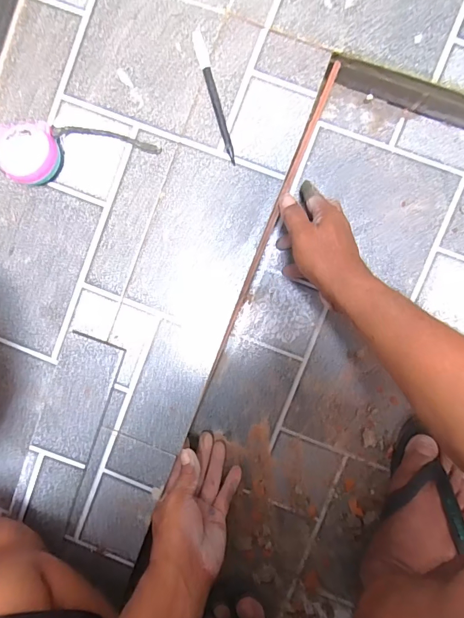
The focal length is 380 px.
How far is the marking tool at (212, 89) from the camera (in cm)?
43.2
